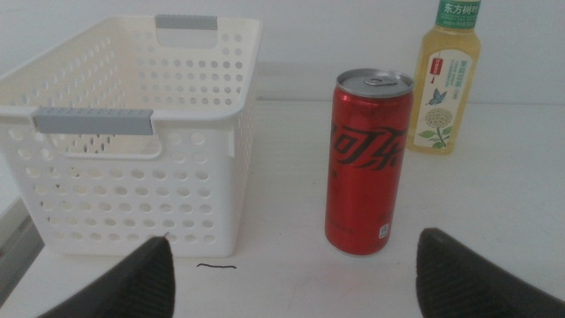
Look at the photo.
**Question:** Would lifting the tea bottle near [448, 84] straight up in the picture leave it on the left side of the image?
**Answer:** No

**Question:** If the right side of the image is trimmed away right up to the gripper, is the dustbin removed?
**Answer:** No

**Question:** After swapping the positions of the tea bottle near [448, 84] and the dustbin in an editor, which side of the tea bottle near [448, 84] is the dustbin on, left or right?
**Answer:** Right

